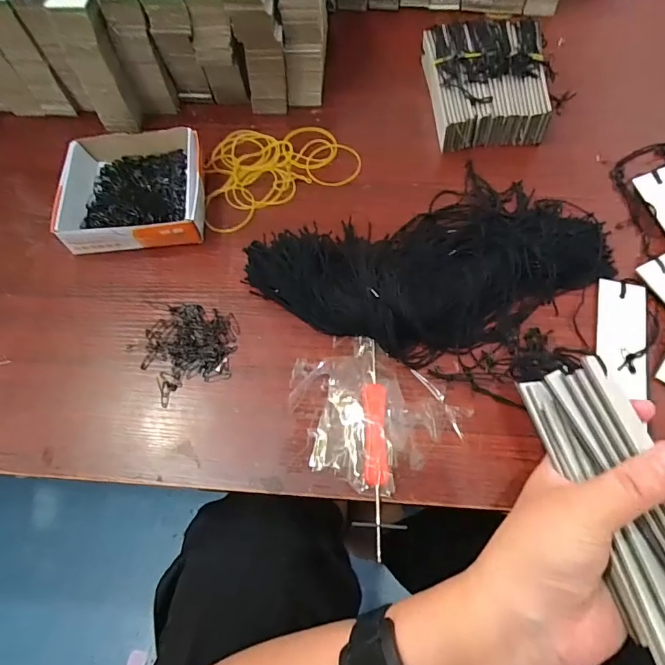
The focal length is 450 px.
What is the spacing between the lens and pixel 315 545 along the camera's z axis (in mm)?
360

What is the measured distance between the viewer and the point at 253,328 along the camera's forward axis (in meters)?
0.340

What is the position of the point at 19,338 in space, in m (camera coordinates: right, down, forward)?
(-0.245, 0.005, 0.354)

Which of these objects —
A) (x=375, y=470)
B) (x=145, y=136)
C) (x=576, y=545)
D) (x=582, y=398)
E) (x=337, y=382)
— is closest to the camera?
(x=576, y=545)

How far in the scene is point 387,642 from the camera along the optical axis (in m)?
0.225

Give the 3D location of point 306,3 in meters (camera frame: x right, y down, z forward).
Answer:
(-0.020, -0.259, 0.357)

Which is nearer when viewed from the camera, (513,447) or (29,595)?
(513,447)

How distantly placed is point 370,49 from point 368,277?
0.307m

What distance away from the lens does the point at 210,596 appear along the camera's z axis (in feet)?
1.066

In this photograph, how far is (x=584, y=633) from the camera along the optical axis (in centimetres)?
20.6

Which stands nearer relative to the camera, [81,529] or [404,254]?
[404,254]

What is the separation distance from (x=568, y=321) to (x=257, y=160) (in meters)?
0.292

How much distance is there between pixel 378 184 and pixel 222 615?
1.167 ft

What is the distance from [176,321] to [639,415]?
0.301 m

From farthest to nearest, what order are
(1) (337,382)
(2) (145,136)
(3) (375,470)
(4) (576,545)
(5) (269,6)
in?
(2) (145,136)
(5) (269,6)
(1) (337,382)
(3) (375,470)
(4) (576,545)

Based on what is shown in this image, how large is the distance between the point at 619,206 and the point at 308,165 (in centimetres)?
26.3

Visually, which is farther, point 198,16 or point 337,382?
point 198,16

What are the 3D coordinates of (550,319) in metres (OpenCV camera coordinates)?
(0.158, -0.010, 0.330)

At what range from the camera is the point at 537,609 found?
204 millimetres

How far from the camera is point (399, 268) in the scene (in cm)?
32.8

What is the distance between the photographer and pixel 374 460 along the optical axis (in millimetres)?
288

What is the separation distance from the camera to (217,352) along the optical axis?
1.073 ft

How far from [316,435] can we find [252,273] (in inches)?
5.15
